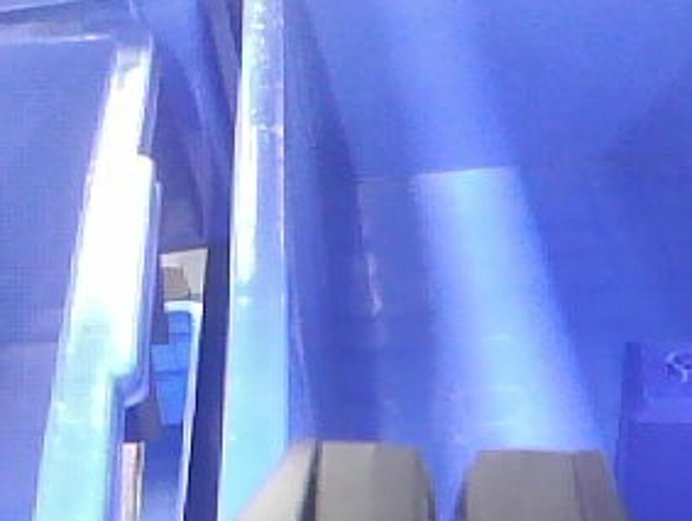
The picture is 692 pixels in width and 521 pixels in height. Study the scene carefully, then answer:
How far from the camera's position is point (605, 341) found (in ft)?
1.948

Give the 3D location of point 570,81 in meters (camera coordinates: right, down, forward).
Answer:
(0.129, -0.103, 0.687)

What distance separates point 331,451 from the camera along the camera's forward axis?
0.115 meters

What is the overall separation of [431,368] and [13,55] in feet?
0.787

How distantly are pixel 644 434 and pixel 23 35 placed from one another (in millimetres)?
312

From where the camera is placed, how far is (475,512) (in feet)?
0.332

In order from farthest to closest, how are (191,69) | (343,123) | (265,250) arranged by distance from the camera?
(343,123) → (191,69) → (265,250)

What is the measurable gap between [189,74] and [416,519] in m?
0.481

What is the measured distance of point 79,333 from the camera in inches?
14.56

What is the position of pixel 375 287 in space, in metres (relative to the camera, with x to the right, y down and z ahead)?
(0.016, 0.014, 0.643)

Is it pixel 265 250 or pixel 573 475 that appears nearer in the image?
pixel 573 475

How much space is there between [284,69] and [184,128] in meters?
0.098

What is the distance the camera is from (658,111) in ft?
2.295

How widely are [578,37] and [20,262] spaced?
0.322 metres

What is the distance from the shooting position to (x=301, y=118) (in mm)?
566

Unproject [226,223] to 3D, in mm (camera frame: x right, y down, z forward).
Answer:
(-61, -19, 625)

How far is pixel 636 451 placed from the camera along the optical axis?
45.9 cm

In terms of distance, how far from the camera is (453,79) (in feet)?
2.234

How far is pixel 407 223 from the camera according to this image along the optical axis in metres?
0.684

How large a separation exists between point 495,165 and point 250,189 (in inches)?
12.61

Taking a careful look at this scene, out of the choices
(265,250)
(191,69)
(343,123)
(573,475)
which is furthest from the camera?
(343,123)

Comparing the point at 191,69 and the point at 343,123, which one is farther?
the point at 343,123
